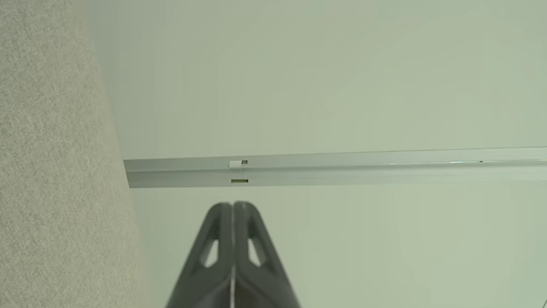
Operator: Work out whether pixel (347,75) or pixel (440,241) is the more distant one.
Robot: Pixel (440,241)
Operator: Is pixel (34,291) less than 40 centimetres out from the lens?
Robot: Yep
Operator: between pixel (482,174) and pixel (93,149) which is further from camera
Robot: Pixel (482,174)
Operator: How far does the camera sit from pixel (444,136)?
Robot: 84 centimetres
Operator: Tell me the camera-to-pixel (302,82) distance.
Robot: 75 centimetres
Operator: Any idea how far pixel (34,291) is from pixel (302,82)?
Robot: 60 centimetres
